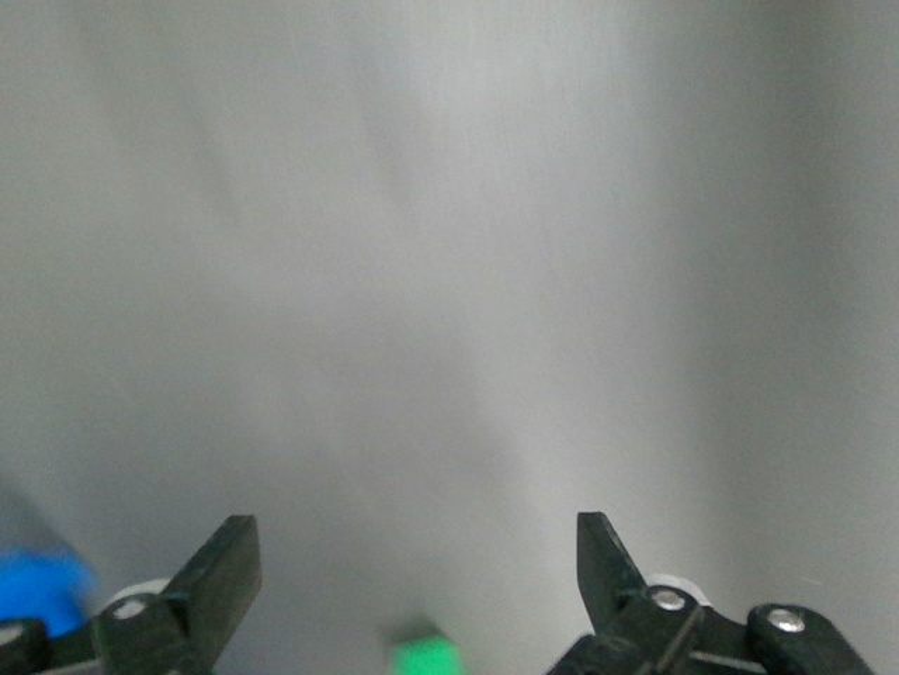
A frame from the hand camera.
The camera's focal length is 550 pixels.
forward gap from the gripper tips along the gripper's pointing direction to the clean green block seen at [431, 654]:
189 mm
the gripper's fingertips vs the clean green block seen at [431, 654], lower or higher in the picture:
Higher
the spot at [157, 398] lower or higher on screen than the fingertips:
Higher
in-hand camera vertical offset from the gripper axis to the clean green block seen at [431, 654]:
Down: 166 mm
